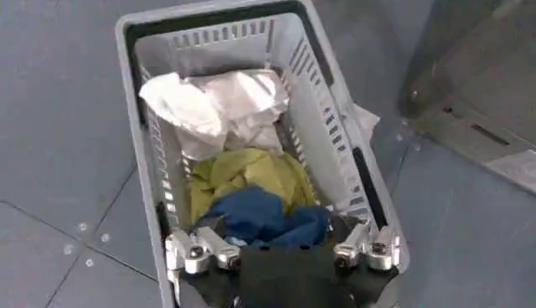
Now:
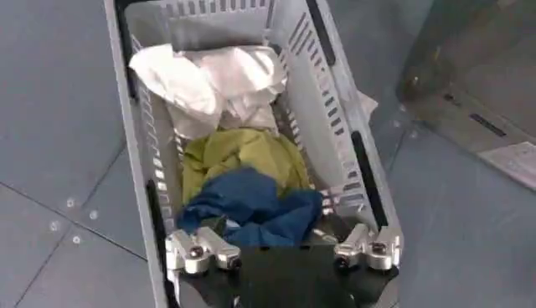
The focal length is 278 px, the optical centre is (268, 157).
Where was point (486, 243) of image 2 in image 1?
[499, 255]
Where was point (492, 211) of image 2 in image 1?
[503, 221]
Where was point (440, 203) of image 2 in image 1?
[448, 215]
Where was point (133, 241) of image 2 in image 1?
[143, 263]
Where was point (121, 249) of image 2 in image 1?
[131, 271]
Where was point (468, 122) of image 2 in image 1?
[471, 133]
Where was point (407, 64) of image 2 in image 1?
[406, 78]
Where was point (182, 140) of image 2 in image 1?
[189, 161]
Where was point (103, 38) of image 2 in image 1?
[114, 67]
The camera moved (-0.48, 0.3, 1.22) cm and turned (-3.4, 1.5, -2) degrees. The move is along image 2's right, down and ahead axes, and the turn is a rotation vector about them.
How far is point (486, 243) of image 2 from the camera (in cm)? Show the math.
In image 1: (499, 255)
Lens distortion: small
With the camera's turn undone = (499, 255) rotated by (3.4, -1.5, 2) degrees = (480, 243)
Disparity in x = 480 - 486 = -6 px, too small to triangulate
Estimated depth ~ 59.7 cm
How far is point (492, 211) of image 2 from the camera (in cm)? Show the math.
In image 1: (503, 221)
Lens distortion: small
With the camera's turn undone = (503, 221) rotated by (3.4, -1.5, 2) degrees = (486, 210)
Disparity in x = 486 - 492 = -6 px, too small to triangulate
Estimated depth ~ 61.6 cm
